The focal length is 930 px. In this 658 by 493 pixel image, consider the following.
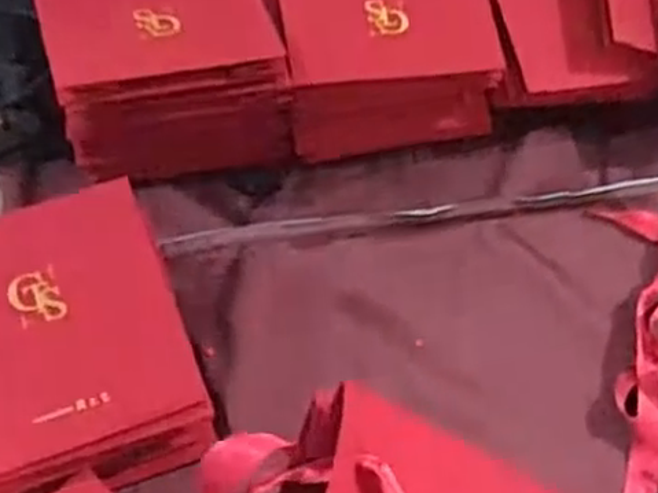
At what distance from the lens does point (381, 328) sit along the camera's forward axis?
23.88 inches

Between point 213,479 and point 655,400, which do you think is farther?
point 655,400

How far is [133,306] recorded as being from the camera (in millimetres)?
544

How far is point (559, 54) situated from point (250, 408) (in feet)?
1.068

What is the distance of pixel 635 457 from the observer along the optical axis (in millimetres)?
573

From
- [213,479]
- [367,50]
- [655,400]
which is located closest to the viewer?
[213,479]

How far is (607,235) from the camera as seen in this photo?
0.648 m

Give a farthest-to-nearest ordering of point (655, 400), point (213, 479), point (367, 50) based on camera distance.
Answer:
point (367, 50), point (655, 400), point (213, 479)

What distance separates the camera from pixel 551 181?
2.164 feet

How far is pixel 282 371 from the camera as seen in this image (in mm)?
589

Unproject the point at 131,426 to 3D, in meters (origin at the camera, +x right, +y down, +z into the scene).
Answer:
(-0.111, 0.102, 0.522)

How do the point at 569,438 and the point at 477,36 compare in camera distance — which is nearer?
the point at 569,438

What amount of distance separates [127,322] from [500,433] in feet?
0.791

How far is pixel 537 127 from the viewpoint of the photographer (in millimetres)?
689

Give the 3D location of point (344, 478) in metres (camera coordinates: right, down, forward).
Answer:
(0.006, 0.093, 0.363)

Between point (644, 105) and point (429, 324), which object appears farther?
point (644, 105)

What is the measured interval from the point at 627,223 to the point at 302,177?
23.1 centimetres

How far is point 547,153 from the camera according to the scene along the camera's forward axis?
0.681 meters

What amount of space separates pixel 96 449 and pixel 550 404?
28.3 centimetres

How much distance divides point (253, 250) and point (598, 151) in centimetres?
26.6

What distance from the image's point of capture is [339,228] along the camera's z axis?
644 mm

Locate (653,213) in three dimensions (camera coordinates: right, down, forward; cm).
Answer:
(23.0, -2.3, 65.8)

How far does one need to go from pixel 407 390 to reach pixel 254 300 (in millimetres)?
116
